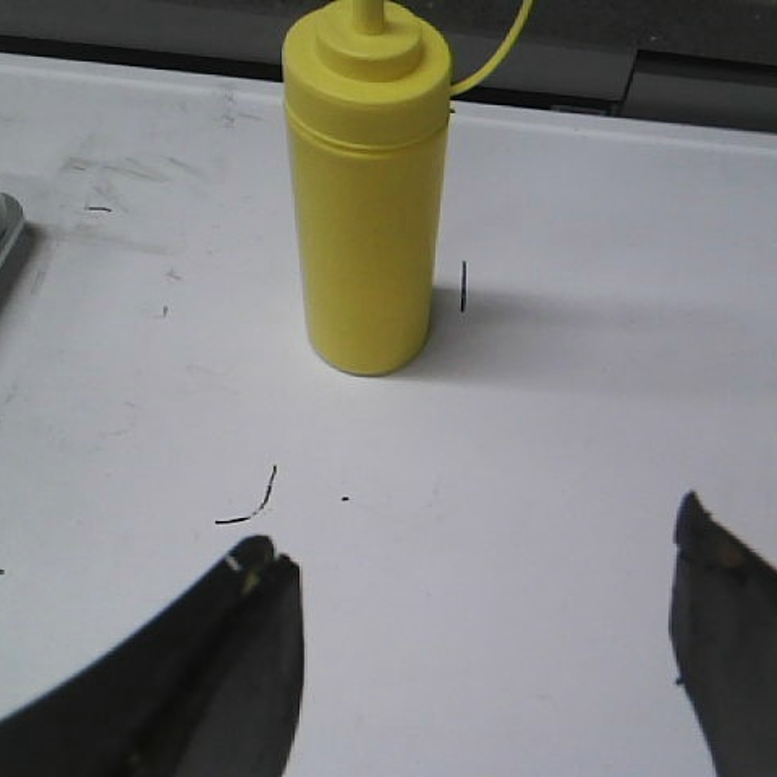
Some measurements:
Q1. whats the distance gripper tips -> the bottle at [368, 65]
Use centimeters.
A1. About 20.6 cm straight-line.

